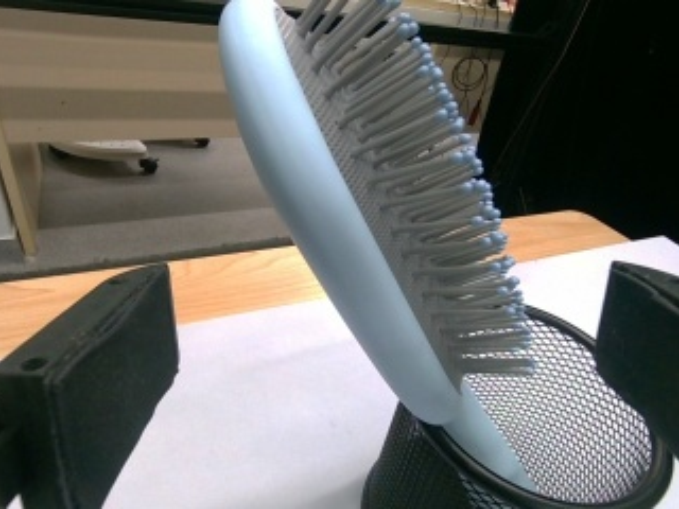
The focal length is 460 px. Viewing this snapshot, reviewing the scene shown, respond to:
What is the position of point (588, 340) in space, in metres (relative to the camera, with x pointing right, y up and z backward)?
(0.099, -0.034, -0.183)

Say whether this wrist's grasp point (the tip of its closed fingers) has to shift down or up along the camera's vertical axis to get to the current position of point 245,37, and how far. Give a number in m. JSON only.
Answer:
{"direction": "up", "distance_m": 0.046}

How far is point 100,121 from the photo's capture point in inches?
46.11

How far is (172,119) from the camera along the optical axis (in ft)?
4.083

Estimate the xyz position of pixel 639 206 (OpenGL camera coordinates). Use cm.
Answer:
(84.2, 13.4, -128.9)

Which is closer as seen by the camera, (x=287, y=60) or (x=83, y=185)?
(x=287, y=60)

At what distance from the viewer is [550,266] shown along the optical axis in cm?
41.7

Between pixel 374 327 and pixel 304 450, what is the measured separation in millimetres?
160

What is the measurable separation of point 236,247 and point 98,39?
2.161ft

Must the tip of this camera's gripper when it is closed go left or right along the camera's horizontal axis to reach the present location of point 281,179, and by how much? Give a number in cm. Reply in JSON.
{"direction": "left", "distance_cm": 1.9}

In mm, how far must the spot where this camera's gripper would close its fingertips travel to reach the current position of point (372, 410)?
166

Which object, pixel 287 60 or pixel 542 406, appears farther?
pixel 542 406

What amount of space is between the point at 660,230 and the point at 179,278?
4.377 feet

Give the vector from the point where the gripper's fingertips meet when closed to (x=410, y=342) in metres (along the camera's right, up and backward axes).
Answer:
(0.007, -0.012, 0.014)

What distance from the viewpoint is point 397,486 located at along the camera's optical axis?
6.74 inches

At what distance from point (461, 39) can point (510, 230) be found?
0.790 metres

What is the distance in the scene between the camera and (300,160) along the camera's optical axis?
7.9 centimetres

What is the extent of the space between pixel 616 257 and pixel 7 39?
122.3cm

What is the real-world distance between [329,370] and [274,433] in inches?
2.15

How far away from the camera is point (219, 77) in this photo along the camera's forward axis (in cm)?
122.1

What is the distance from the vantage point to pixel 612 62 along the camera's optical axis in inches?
49.05

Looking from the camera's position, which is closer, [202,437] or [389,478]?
[389,478]

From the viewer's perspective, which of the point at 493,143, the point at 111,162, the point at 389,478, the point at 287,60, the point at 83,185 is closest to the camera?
the point at 287,60

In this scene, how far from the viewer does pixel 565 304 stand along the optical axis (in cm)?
37.1

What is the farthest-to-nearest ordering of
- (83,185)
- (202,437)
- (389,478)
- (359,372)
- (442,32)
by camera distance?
(83,185)
(442,32)
(359,372)
(202,437)
(389,478)

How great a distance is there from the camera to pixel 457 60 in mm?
1488

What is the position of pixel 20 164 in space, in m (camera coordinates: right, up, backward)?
(-0.877, 0.248, -1.248)
